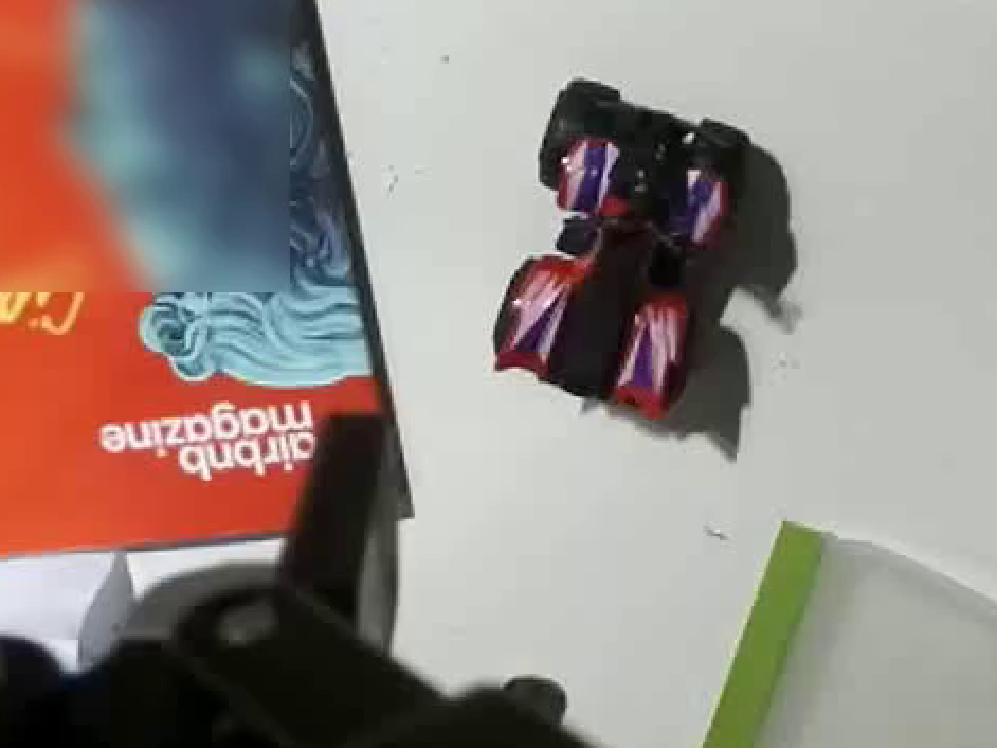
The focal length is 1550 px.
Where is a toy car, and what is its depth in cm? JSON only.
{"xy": [644, 168], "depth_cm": 38.6}
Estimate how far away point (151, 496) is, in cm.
46.5
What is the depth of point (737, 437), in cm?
45.0
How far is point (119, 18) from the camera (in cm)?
43.0
